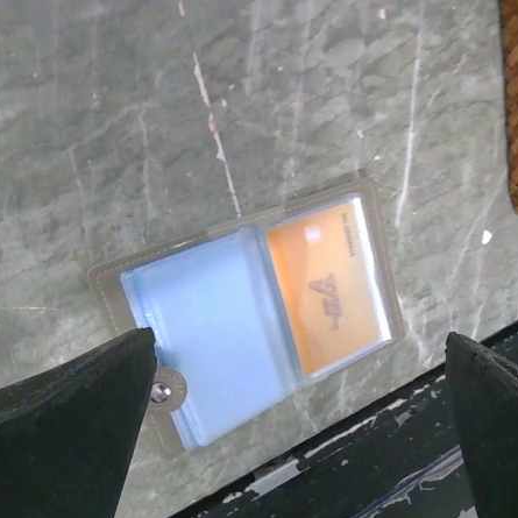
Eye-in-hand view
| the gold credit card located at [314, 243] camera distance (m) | 0.269 |
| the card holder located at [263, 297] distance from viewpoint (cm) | 26.0 |
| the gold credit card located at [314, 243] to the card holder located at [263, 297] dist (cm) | 4.0 |
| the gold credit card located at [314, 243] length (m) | 0.087 |
